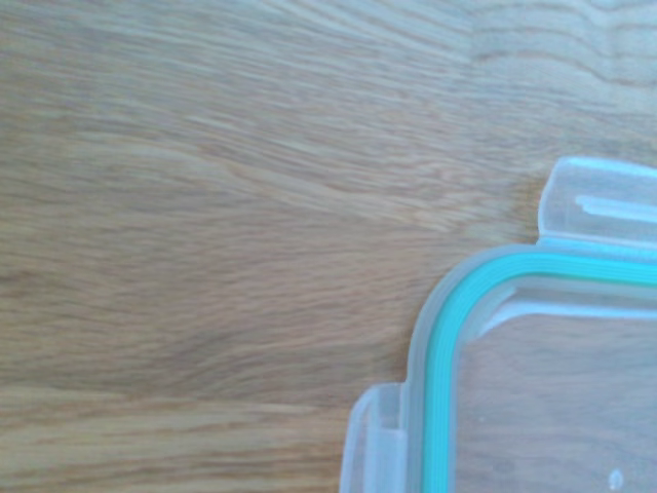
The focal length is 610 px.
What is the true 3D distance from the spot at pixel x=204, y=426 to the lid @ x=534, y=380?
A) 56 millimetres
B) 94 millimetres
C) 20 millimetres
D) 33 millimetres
B
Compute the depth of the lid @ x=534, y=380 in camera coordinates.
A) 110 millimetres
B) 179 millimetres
B
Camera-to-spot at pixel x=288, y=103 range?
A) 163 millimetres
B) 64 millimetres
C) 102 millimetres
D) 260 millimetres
A
